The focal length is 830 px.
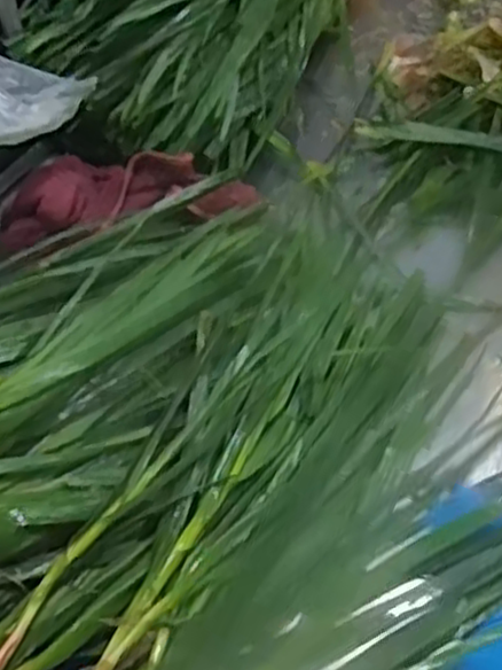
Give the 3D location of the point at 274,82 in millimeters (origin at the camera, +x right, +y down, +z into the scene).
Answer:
(25, -268, 879)

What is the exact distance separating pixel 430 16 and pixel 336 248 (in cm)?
48.3

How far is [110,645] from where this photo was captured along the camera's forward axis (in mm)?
539

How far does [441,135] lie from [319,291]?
0.27 metres

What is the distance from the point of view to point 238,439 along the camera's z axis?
61.8 centimetres

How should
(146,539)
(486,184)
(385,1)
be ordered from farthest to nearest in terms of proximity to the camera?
1. (385,1)
2. (486,184)
3. (146,539)

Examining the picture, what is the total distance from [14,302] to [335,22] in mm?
542

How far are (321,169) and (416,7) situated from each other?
36.1cm

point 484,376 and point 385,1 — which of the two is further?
point 385,1

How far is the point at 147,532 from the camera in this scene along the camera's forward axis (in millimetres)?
588

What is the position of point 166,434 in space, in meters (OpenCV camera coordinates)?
(-0.061, 0.071, 0.603)

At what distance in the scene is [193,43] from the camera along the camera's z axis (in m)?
0.84

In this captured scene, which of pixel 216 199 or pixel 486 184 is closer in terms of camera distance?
pixel 216 199

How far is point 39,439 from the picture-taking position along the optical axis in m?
0.59

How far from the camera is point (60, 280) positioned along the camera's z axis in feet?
2.30

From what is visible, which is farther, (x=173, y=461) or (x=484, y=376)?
(x=484, y=376)

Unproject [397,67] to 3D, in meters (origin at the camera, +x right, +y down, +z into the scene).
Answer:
(0.173, -0.316, 0.976)

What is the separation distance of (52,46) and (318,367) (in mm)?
425

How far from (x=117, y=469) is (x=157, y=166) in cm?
32.1

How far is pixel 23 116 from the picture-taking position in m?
0.71

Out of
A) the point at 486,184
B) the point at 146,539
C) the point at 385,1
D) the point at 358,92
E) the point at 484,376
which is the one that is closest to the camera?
the point at 146,539

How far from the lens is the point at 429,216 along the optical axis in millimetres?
830

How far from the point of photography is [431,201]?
2.743 ft
